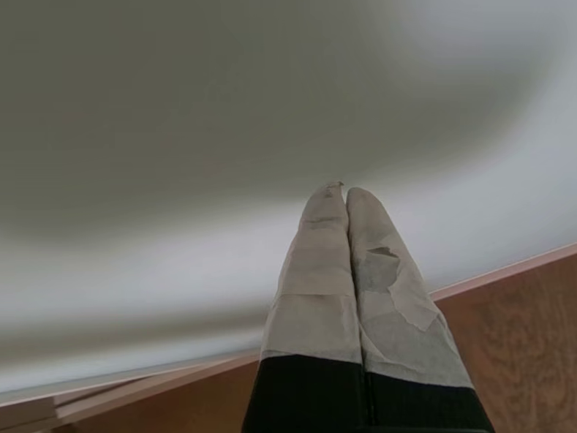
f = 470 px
Operator: Assess if the point at 555,317 is at a larger distance from the camera than the point at 187,390.
Robot: Nope.
Operator: What's the straight distance from the point at 555,317 over to the point at 467,324? No need to be exact. Don't use digits.
Robot: One hundred thirty-four millimetres.
Operator: How far is the point at 521,304 from me, looking through this camera? No need to be exact. Don't use digits.
Robot: Seven hundred forty-eight millimetres.
